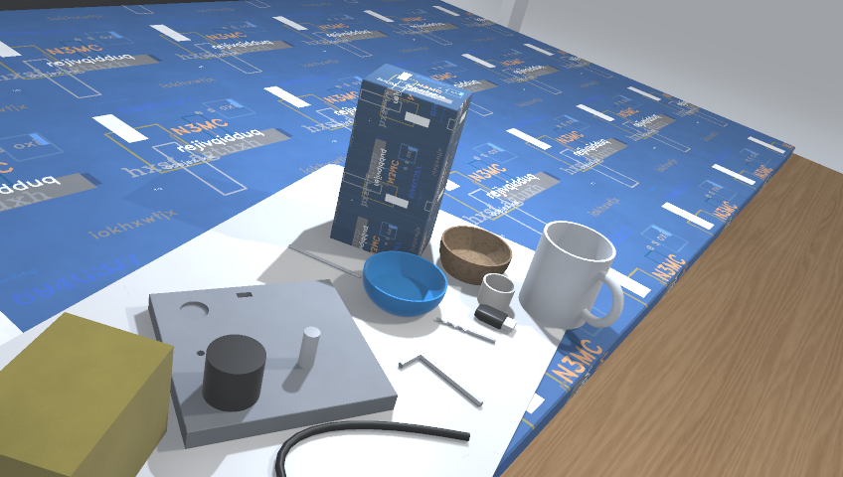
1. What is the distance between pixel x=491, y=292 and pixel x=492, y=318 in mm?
29
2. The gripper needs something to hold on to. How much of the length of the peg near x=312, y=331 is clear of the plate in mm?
32
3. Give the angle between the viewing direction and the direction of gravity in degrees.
60
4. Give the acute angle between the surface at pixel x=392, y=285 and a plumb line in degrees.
90
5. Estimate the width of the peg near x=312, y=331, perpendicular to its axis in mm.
13
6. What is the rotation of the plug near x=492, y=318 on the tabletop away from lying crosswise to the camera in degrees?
25
